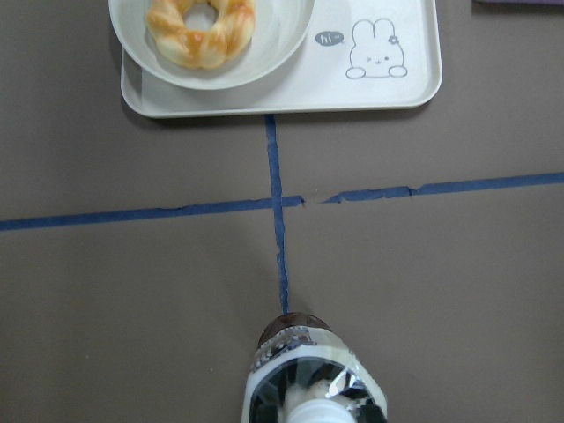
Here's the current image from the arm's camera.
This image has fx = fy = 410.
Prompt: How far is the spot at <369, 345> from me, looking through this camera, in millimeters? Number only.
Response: 366

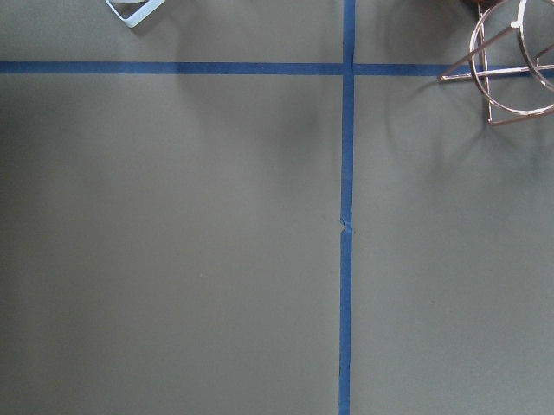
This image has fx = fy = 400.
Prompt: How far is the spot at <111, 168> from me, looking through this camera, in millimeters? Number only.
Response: 344

